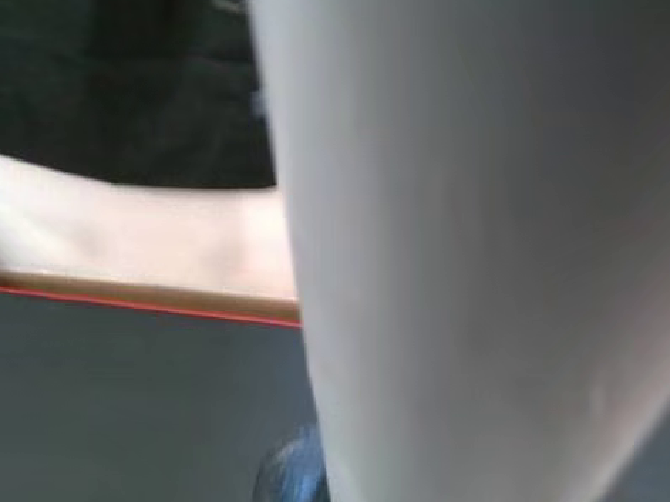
Camera-to-spot at (582, 242) range?
Answer: 4.4 centimeters
What is the distance between the spot at (406, 30) and the spot at (444, 316), measured point to point?
Answer: 2.2 centimeters
How far is it from the spot at (384, 225) over to the spot at (495, 440)?
Answer: 2.4 centimeters
How far back from the lens is the spot at (384, 225)?
Answer: 4.6 centimeters
Please estimate how far the spot at (582, 242) lies from the spot at (481, 40).
Answer: 1.7 centimeters
Need depth of the spot at (481, 40) from the camera.
Answer: 3.9 centimeters
I want to know how far the spot at (495, 440) is from the camera.
Answer: 5.4 centimeters
